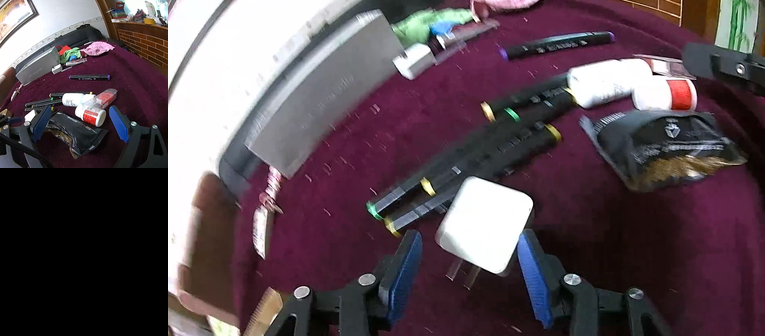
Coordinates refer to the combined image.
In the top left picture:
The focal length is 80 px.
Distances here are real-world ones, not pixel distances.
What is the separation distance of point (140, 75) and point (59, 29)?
160.2 centimetres

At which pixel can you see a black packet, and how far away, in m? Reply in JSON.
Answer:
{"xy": [76, 132], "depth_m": 0.121}

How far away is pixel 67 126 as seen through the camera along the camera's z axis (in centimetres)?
13.2

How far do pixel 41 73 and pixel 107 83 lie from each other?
36.5 centimetres

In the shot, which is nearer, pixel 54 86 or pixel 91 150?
pixel 91 150

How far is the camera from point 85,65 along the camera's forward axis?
0.34m

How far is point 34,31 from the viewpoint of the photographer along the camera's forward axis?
1.16 m

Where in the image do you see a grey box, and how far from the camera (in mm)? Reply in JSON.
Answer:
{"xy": [38, 69], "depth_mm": 401}

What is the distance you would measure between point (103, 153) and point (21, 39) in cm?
195.4

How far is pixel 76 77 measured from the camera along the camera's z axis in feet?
0.92

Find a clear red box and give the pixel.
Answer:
(104, 97)

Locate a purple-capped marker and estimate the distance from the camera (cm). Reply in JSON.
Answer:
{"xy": [90, 77], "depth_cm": 25.4}

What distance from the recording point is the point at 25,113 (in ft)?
0.82

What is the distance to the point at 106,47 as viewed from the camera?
354mm

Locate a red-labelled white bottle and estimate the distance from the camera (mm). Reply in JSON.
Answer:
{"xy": [90, 115], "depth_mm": 137}

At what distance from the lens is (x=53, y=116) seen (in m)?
0.16

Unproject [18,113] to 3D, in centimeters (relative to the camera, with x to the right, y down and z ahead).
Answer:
(-28.7, 13.2, 26.3)

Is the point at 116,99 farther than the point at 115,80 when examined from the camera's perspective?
No

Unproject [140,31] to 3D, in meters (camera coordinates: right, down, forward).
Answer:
(0.553, -0.495, 0.543)

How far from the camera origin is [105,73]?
25.6cm

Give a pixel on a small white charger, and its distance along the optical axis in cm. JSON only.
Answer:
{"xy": [57, 68], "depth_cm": 37.3}

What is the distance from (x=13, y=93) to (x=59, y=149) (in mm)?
491

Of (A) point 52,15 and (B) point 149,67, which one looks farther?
(A) point 52,15
